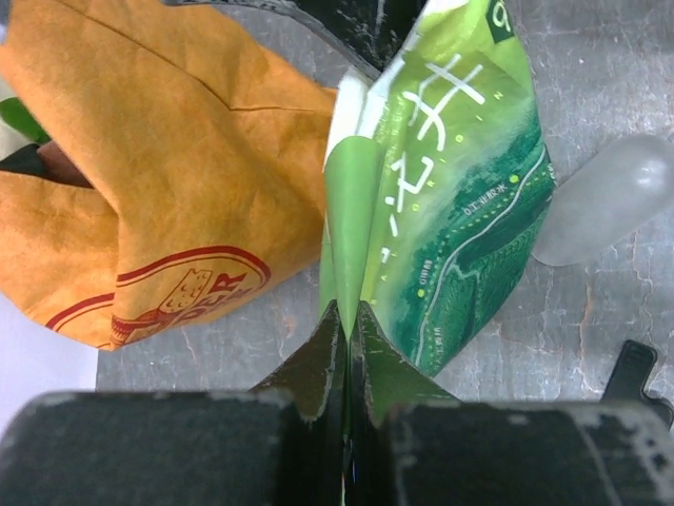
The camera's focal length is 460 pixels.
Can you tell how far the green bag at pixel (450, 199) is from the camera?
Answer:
21.4 cm
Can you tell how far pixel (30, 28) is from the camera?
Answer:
23.1 cm
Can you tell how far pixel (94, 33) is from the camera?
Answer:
25.8 cm
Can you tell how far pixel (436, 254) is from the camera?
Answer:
21.6 cm
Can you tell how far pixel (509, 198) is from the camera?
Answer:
24.4 cm
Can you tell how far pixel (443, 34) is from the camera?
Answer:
18.8 cm
